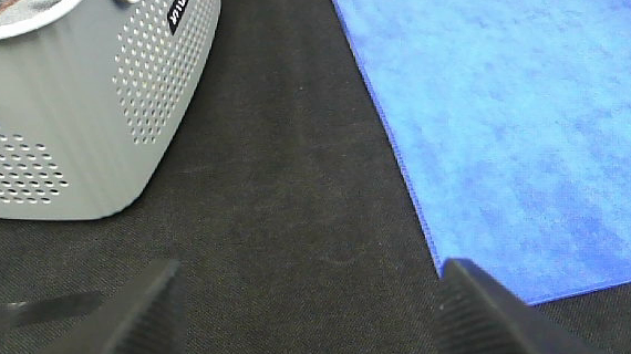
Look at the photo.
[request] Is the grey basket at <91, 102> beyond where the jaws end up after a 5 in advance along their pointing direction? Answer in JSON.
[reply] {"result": true}
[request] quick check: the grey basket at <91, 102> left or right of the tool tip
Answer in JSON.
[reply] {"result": "left"}
